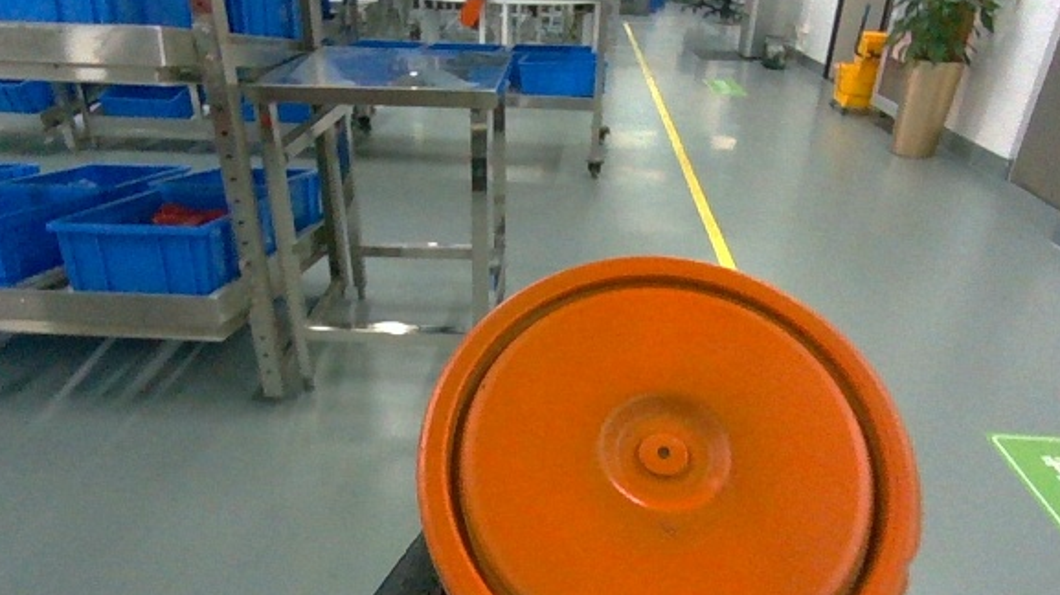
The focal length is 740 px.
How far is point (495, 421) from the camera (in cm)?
6.7
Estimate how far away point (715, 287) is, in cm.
7.3
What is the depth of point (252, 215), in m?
1.645
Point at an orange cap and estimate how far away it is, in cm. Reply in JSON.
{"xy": [669, 496], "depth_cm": 6.5}
